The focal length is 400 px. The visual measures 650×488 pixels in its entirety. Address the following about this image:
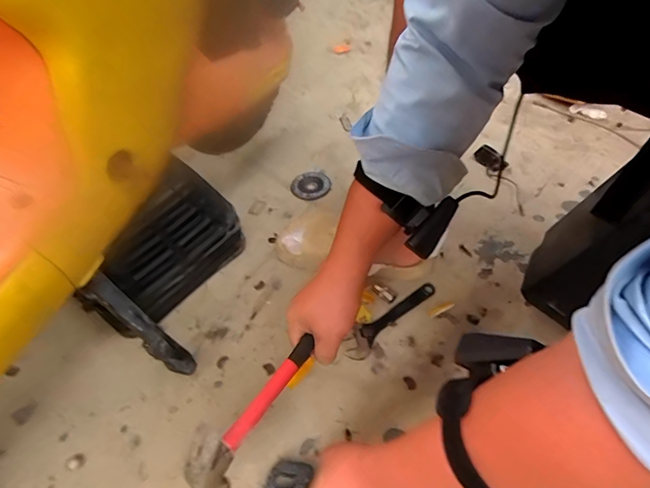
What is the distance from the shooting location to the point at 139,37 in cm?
48.4

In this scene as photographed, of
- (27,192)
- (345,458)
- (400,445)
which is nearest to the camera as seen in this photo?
(400,445)

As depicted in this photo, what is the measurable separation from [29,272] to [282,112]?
0.82 meters

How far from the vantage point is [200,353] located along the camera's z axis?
634 mm

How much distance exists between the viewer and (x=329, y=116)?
1119 millimetres

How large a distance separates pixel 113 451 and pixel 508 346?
0.53 metres

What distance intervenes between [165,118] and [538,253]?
613mm

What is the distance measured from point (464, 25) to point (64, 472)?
2.234 ft

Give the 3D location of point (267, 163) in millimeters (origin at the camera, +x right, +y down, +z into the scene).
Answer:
(-139, -195, 970)

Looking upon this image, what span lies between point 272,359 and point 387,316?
0.648 ft

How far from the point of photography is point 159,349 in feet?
1.76

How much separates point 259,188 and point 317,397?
494mm

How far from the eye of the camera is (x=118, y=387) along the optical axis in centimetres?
60.5

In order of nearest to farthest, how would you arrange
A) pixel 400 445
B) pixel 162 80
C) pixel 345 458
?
pixel 400 445, pixel 345 458, pixel 162 80

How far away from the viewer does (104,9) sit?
0.42m

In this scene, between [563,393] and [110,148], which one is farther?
[110,148]

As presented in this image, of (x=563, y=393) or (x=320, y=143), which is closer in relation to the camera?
(x=563, y=393)

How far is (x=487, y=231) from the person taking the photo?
78.3 centimetres

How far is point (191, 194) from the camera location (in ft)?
2.04

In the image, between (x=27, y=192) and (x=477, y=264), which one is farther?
(x=477, y=264)

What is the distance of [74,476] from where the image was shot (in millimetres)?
522

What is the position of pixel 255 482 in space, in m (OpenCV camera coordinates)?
(-0.088, 0.304, 0.507)

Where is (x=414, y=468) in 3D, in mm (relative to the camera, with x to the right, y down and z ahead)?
(68, 170, 297)
